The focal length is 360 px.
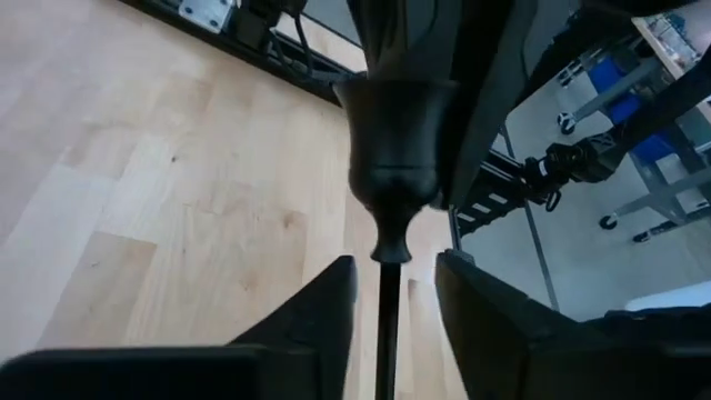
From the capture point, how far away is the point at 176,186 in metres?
0.35

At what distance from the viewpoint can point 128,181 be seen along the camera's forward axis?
32.7 centimetres

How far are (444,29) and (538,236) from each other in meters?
2.67

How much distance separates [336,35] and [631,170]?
12.819ft

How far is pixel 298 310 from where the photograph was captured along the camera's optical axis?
2.77 inches

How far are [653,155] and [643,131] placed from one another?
11.112 feet

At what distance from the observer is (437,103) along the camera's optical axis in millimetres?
82

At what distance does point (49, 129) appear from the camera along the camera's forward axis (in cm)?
31.2

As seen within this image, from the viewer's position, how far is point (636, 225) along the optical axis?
352.4cm

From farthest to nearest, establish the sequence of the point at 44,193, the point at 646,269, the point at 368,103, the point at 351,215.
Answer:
the point at 646,269
the point at 351,215
the point at 44,193
the point at 368,103

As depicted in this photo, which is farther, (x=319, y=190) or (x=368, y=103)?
(x=319, y=190)

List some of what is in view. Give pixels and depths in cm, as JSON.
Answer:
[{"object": "candle stick holder", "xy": [394, 145], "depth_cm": 8.4}]

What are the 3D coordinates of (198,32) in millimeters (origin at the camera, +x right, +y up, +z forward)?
(-201, 215, 449)

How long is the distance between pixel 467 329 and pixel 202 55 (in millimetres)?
479

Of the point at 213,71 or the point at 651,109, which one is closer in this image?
the point at 213,71

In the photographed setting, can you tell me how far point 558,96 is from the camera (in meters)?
4.32

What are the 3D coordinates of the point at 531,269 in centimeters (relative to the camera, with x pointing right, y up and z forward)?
(106.4, -40.3, 219.9)

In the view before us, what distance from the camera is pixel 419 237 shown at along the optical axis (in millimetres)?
503
